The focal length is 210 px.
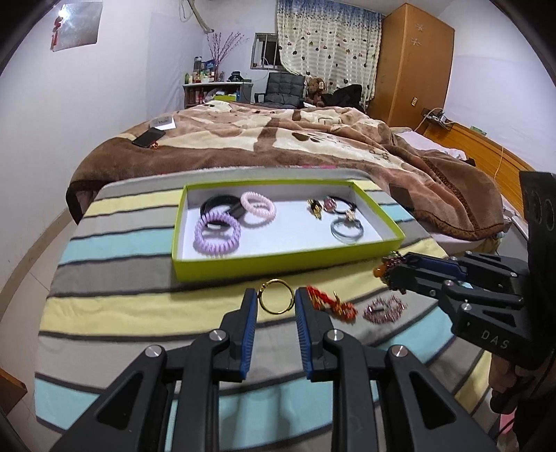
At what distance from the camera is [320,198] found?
34.7cm

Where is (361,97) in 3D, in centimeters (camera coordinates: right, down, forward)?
(103.2, -167.4, 198.3)

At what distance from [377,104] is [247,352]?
2.531 meters

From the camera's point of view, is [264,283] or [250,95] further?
[250,95]

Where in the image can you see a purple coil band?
(217, 234)

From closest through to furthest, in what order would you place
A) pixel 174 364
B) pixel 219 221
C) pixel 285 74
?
pixel 174 364
pixel 219 221
pixel 285 74

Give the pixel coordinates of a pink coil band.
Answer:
(259, 208)

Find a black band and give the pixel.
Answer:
(219, 203)

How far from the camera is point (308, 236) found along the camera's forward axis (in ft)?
0.890

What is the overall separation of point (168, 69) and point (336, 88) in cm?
190.8

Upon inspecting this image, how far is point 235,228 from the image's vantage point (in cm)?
24.2

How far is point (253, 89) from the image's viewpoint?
217.6 cm

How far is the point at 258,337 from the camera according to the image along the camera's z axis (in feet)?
0.545

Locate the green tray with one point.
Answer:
[243, 261]

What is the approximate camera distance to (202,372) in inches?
2.27

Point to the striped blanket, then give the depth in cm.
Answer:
[115,299], 16.5 cm

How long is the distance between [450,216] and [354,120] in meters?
0.939

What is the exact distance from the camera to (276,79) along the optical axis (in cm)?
200.7

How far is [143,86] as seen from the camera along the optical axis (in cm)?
124.8

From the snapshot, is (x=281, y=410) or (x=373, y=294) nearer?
(x=281, y=410)

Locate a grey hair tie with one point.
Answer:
(346, 230)

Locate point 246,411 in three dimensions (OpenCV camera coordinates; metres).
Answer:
(-0.021, 0.126, 0.118)

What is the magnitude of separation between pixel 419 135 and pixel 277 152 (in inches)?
57.84
